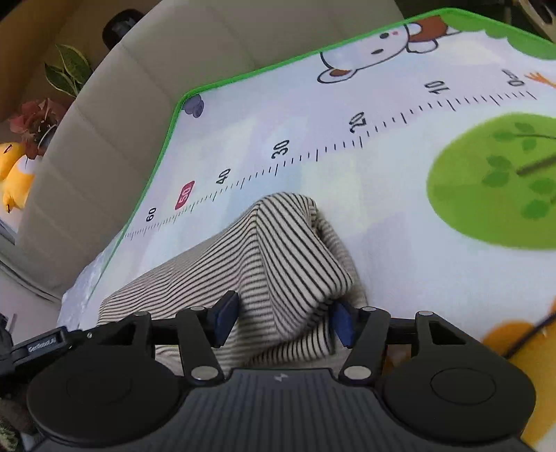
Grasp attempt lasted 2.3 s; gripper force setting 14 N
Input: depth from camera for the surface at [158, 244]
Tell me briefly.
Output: I'd say 374 millimetres.
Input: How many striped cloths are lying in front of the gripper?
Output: One
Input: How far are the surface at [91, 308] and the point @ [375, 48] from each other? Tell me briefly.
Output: About 706 millimetres apart.
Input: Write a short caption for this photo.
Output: Black gripper at a folded striped cloth
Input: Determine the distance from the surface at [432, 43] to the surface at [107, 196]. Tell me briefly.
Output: They're about 772 millimetres apart.
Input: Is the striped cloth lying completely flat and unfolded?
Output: No, it's folded and bunched up
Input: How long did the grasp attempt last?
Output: 2.3 s
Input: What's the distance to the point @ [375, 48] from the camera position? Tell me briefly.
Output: The camera is 318 millimetres from the point @ [375, 48].
